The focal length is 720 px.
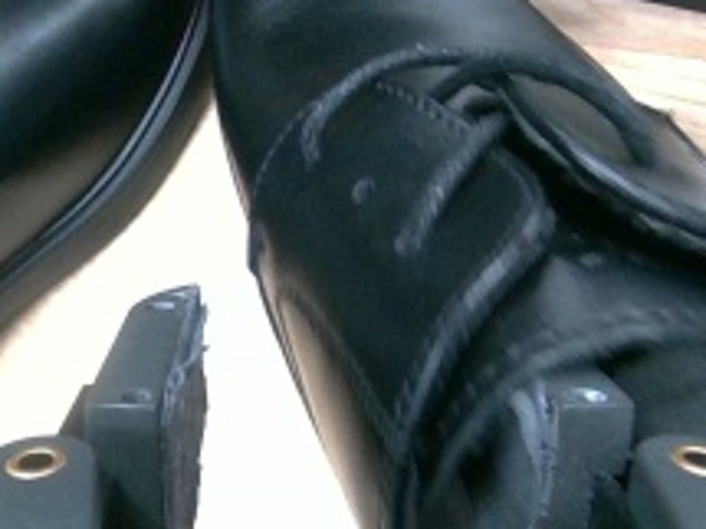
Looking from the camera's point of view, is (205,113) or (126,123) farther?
(205,113)

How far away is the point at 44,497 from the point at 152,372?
0.019 meters

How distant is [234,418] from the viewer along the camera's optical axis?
19.2 cm

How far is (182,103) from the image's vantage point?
22.8cm

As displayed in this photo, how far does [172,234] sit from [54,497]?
16.8cm

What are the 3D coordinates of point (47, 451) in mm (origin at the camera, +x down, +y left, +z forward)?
(19, 31, 68)

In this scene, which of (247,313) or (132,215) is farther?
(132,215)

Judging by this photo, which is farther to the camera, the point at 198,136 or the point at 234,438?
the point at 198,136

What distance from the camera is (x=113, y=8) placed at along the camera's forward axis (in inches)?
8.23

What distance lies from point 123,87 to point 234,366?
0.090 meters

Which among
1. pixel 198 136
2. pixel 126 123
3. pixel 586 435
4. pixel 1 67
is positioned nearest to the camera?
pixel 586 435

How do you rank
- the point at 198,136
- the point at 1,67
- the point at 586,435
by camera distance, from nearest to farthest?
the point at 586,435
the point at 1,67
the point at 198,136

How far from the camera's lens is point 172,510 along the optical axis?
0.074 meters

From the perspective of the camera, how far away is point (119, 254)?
22.5 centimetres

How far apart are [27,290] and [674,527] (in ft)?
0.643

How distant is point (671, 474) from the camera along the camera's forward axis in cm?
7.0

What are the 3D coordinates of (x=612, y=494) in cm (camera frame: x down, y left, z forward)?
(2.4, -2.6, 7.5)

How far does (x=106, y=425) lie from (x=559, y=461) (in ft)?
0.154

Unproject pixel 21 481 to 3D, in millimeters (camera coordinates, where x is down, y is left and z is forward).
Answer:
(20, 31, 63)

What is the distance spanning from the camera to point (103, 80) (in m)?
0.205

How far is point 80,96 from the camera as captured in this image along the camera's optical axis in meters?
0.200

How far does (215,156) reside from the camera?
9.17 inches
